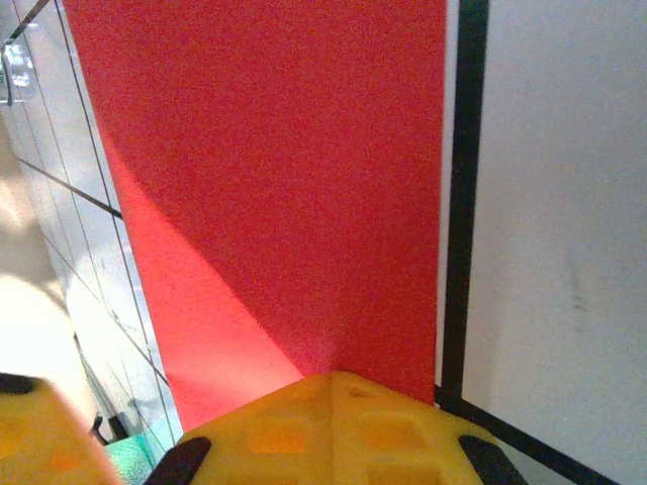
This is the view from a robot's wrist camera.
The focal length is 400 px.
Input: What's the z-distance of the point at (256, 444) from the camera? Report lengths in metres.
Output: Around 0.067 metres
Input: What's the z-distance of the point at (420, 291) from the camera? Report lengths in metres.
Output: Around 0.067 metres
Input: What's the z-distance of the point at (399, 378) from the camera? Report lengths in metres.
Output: Around 0.078 metres
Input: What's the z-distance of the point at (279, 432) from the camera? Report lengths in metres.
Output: Around 0.070 metres
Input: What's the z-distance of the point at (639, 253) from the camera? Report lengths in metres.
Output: Around 0.042 metres
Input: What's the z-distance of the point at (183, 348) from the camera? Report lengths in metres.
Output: Around 0.171 metres
